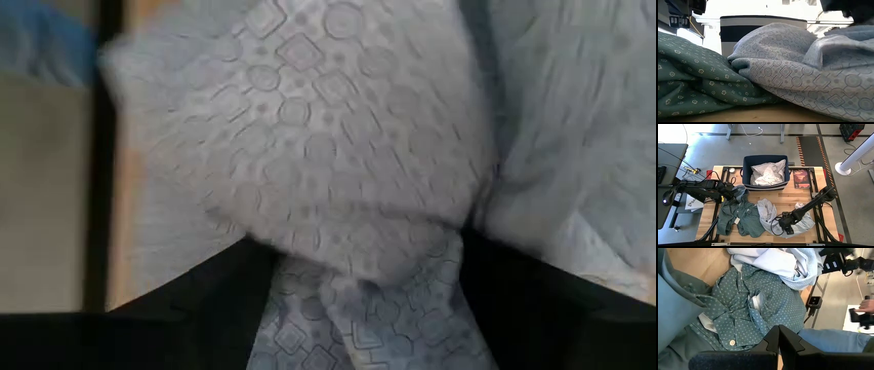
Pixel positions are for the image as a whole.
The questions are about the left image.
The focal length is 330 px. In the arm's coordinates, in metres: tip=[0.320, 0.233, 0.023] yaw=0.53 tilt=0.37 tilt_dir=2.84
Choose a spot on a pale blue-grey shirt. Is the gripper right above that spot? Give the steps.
Pale blue-grey shirt: at (349, 247)
Where the gripper would land: (363, 243)
Gap right in the image ≈ -0.001 m
Gap up in the image ≈ 0.005 m
Image right, in the arm's axes = (cos(yaw), sin(yaw)) = (cos(0.53), sin(0.53)) = (0.863, 0.506)
Image up, in the arm's axes = (-sin(yaw), cos(yaw)) = (-0.506, 0.863)
Move = gap right × image right + gap up × image up = -0.001 × (0.863, 0.506) + 0.005 × (-0.506, 0.863) = (-0.003, 0.004) m
New position = tip + move = (0.320, 0.233) + (-0.003, 0.004) = (0.317, 0.237) m
Length of the move = √((-0.003)² + 0.004²) = 0.005 m
Lined up (within 0.02 m)? 0.005 < 0.02, so yes
